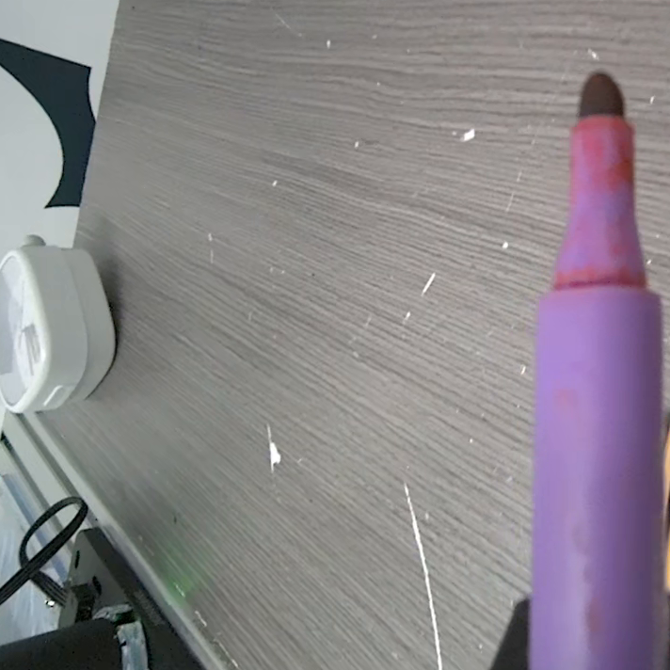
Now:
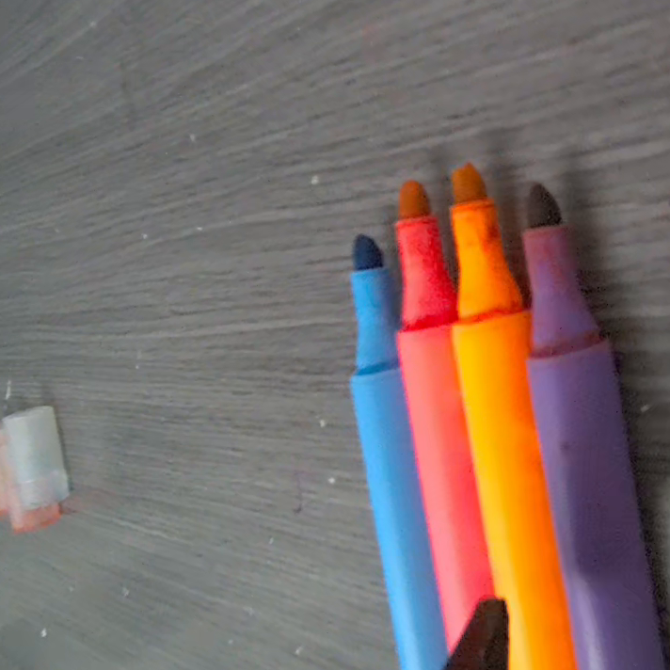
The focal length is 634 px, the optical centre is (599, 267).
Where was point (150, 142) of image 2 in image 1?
out of view
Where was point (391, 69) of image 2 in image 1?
out of view
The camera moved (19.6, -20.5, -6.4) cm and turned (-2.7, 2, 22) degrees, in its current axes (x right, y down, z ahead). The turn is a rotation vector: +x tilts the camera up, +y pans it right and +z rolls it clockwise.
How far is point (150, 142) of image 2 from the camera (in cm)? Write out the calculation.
Same point in image 1: out of view, so can't triangulate
Depth ~ 18.5 cm
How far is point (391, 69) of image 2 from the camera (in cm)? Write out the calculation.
Same point in image 1: out of view, so can't triangulate
Depth ~ 13.0 cm
